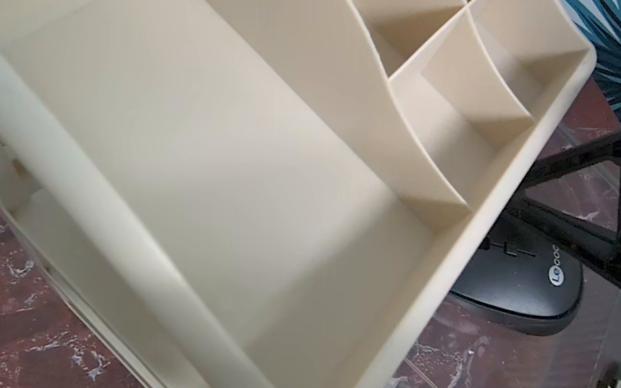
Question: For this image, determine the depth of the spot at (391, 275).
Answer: 0.156 m.

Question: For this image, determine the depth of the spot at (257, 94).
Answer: 0.168 m.

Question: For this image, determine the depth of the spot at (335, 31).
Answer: 0.148 m.

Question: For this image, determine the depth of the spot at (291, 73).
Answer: 0.169 m.

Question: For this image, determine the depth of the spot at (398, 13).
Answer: 0.193 m.

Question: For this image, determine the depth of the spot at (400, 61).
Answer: 0.199 m.

